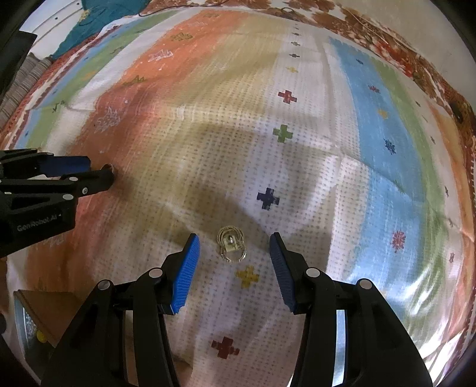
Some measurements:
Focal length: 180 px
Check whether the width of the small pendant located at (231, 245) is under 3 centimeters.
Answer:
Yes.
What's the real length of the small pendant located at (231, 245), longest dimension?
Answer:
2.5 centimeters.
